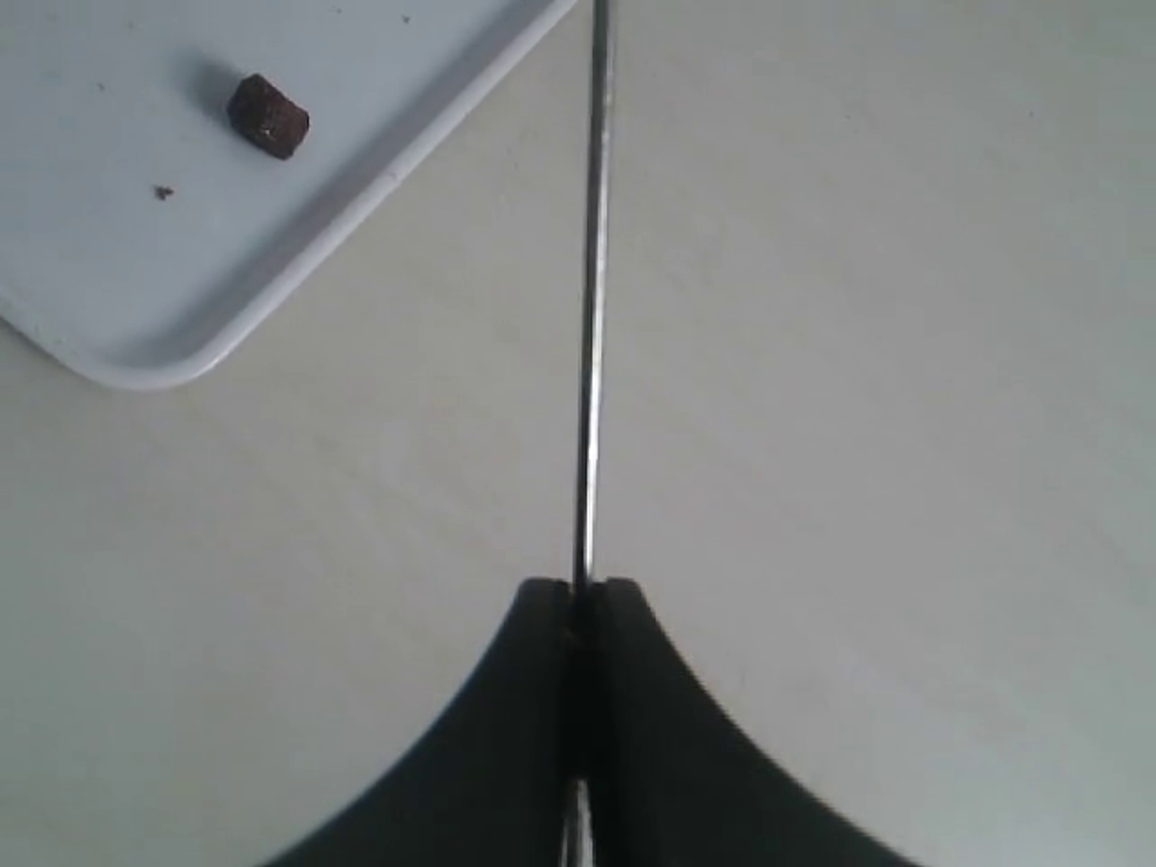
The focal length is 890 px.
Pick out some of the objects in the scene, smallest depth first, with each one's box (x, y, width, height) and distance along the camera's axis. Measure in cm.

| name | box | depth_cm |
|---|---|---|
| white plastic tray | [0, 0, 574, 388] | 29.1 |
| dark brown cube | [228, 74, 83, 87] | 29.9 |

